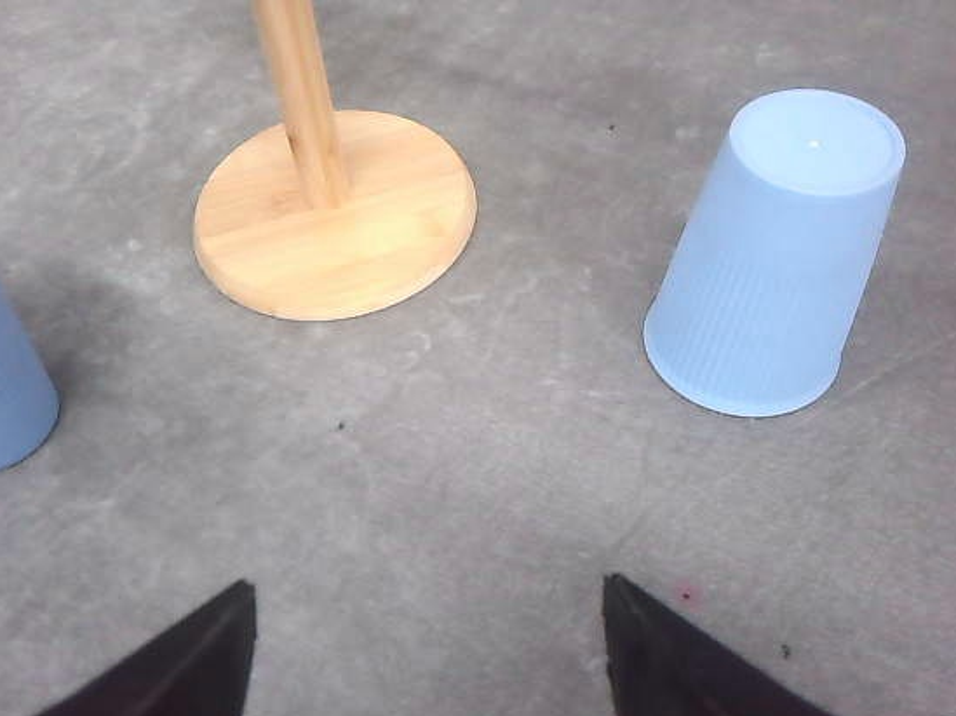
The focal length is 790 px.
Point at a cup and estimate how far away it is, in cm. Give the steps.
Position in the image: (753, 312)
Edges: (719, 411), (826, 91)
Size in pixels = sqrt((826 - 719)^2 + (411 - 91)^2) = 337 px
True size: about 12.6 cm
Distance = focal length * true size / size in pixels = 790 * 12.6 / 337 = 29.5 cm
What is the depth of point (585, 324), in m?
0.369
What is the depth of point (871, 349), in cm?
34.9
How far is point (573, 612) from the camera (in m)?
0.294
